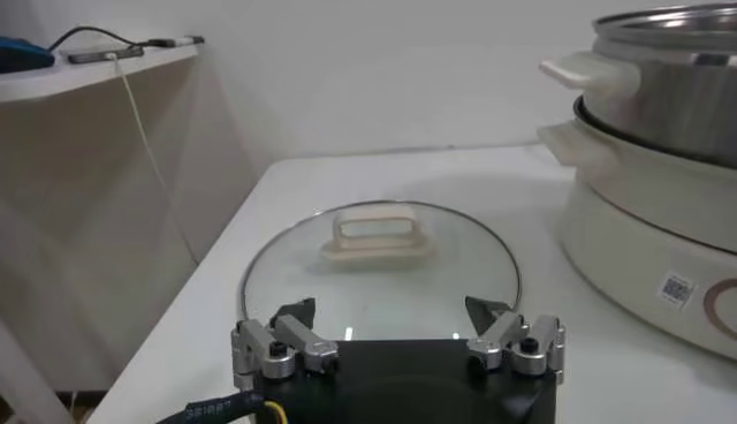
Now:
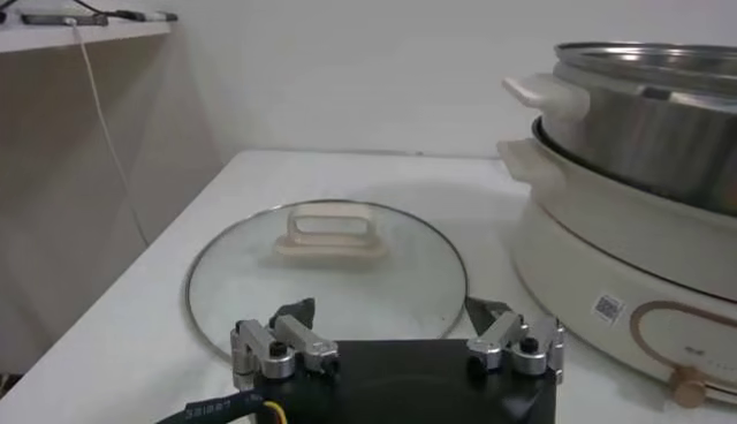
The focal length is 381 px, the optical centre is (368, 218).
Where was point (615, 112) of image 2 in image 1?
[669, 84]
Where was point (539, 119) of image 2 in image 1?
[580, 99]
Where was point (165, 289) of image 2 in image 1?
[221, 303]
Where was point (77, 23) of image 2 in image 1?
[117, 57]
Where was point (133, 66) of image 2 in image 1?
[167, 91]
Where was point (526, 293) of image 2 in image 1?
[582, 279]
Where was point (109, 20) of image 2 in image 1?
[145, 49]
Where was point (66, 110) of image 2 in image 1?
[110, 139]
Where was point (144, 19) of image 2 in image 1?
[174, 44]
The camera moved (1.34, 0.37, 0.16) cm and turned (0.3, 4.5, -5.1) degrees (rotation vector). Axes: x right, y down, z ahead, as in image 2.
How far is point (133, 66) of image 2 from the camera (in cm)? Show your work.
Same point in image 1: (167, 91)
Lens distortion: small
Without the rotation = (167, 91) rotated by (-0.3, -4.5, 5.1) degrees = (140, 68)
Parallax in x = 140 - 133 = 7 px, too small to triangulate
Estimated depth ≈ 64.4 cm
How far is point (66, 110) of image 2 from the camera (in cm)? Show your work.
Same point in image 1: (110, 139)
Lens distortion: small
Without the rotation = (110, 139) rotated by (-0.3, -4.5, 5.1) degrees = (73, 111)
Parallax in x = 73 - 66 = 7 px, too small to triangulate
Estimated depth ≈ 68.4 cm
